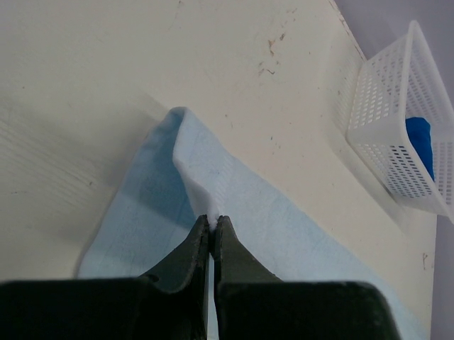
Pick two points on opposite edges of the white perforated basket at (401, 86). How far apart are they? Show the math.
True span ≈ 32.4 cm
Opposite edges: (400, 38), (400, 202)
Span in pixels = 202 − 38 = 164 px
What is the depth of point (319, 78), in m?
0.450
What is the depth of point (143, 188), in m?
0.234
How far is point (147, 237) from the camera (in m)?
0.232
